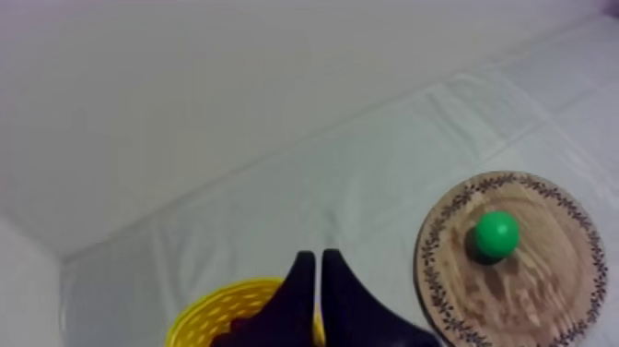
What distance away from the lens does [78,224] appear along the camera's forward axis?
55.6cm

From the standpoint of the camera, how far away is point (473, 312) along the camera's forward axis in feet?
1.405

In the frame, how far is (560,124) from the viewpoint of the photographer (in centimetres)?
57.3

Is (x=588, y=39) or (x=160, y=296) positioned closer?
(x=160, y=296)

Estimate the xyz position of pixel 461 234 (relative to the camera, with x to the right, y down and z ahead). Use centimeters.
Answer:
(23.1, 8.8, 50.1)

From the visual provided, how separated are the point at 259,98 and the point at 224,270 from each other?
290mm

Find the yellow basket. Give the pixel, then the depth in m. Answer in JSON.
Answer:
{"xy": [217, 308], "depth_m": 0.412}

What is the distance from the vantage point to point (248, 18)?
1.620 feet

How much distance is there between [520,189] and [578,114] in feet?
0.864

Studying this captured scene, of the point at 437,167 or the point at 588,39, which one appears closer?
the point at 437,167

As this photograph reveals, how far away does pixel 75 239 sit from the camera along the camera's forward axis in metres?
0.573

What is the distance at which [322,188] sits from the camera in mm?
618

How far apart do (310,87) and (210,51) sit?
0.614 feet

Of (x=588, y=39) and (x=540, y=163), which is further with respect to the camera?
(x=588, y=39)

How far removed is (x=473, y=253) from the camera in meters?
0.479

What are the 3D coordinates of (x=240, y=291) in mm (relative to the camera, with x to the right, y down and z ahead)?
(-85, 141, 421)

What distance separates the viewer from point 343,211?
580 millimetres

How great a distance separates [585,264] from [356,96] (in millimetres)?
499
